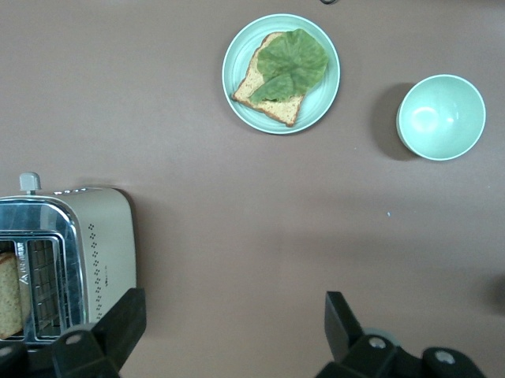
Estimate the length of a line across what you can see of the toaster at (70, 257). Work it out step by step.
True size ≈ 17.7 cm
Edges: (17, 260), (134, 254)
Size in pixels = √((134 − 17)² + (260 − 254)²) = 117 px
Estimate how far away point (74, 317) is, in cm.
40.7
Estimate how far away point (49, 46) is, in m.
0.549
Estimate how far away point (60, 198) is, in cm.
41.1
